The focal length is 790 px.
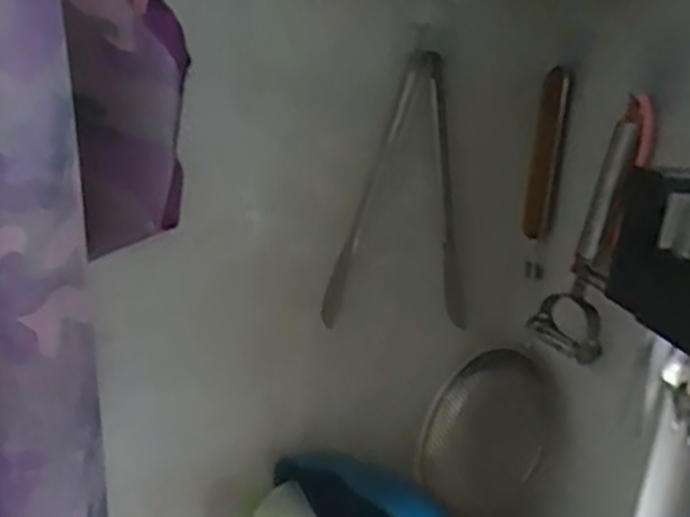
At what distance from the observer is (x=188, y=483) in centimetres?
73.9

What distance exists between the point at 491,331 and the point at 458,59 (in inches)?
9.84

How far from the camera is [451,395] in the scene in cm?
74.6

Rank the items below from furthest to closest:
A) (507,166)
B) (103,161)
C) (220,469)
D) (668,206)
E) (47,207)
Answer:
(220,469), (507,166), (103,161), (47,207), (668,206)

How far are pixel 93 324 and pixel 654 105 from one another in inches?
16.95

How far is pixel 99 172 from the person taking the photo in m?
0.598

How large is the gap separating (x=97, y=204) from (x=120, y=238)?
50mm

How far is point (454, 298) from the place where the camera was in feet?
2.372

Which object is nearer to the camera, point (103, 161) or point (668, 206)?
point (668, 206)

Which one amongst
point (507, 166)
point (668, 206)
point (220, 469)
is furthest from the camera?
point (220, 469)

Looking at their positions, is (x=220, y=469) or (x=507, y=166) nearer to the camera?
(x=507, y=166)

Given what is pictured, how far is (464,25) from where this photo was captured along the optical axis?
0.625m

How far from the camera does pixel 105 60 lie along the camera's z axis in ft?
1.942

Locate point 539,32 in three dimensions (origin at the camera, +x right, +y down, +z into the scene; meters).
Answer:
(0.155, -0.181, 0.637)

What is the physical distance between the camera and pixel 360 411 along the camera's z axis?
84.7 centimetres

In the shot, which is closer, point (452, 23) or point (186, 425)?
point (452, 23)

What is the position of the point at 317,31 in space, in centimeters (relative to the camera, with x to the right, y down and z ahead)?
(-2.9, -24.0, 83.3)

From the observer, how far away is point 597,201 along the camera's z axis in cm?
56.6

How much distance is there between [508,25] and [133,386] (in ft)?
1.383

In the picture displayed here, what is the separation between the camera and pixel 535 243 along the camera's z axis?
680mm

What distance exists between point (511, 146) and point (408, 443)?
291 mm

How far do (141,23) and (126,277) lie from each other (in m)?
0.186

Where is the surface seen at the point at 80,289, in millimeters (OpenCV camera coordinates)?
(-193, 22, 572)
